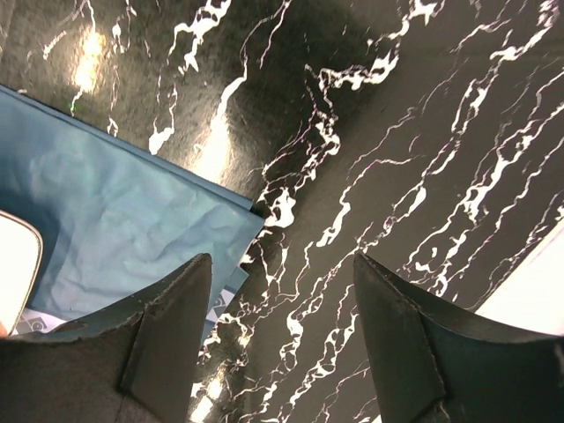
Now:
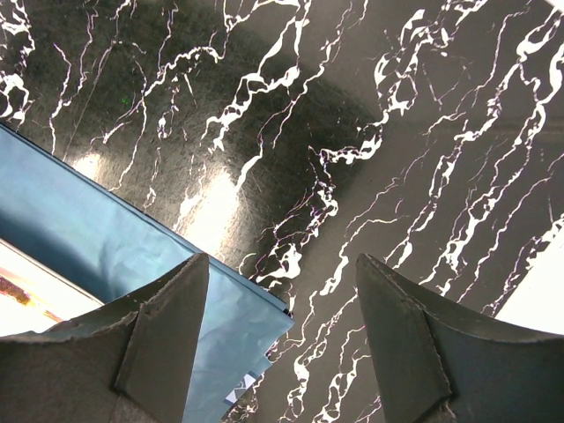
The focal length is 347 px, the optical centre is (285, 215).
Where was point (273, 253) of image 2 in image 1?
[262, 198]
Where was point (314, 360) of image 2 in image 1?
[308, 316]
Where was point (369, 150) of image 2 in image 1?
[382, 71]
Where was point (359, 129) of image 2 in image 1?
[370, 42]
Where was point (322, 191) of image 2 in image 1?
[321, 124]
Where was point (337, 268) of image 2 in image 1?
[336, 216]
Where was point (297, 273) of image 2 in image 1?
[290, 222]
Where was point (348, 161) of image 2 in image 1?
[354, 86]
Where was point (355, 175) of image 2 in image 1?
[362, 104]
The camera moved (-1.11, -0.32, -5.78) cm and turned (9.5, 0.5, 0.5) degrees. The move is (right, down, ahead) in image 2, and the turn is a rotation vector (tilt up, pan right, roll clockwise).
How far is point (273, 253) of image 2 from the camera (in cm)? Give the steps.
In image 1: (262, 198)
Lens distortion: small
Corrected for the turn = (262, 198) rotated by (-9.5, -0.5, -0.5) degrees = (259, 256)
Shift in x = 259 - 273 = -14 px
Pixels from centre = 259 - 285 = -26 px
Depth = (focal length * move right - pixels from centre * move ahead) / shift = (347 * (-1.11) - (-26) * (-5.78)) / (-14) = (-385.17 - 150.28) / (-14) = -535.45 / (-14) = 38.2 cm
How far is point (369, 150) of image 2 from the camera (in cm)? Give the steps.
In image 1: (382, 71)
Lens distortion: small
Corrected for the turn = (382, 71) rotated by (-9.5, -0.5, -0.5) degrees = (373, 134)
Shift in y = 134 - 150 = -16 px
Pixels from centre = 134 - 215 = -81 px
Depth = (focal length * move down - pixels from centre * move ahead) / shift = (347 * (-0.32) - (-81) * (-5.78)) / (-16) = (-111.04 - 468.18) / (-16) = -579.22 / (-16) = 36.2 cm
